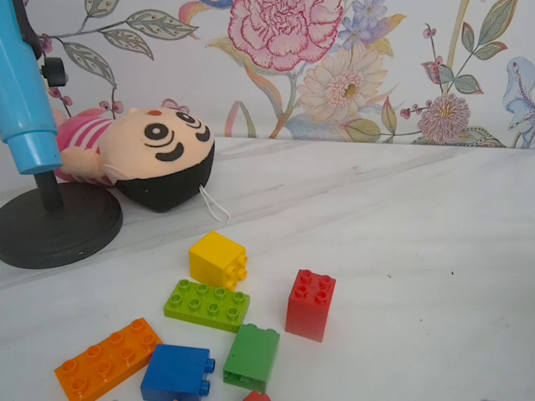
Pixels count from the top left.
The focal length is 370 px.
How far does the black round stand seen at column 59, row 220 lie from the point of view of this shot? 0.344 metres.
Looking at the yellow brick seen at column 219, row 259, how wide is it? 0.054 metres.
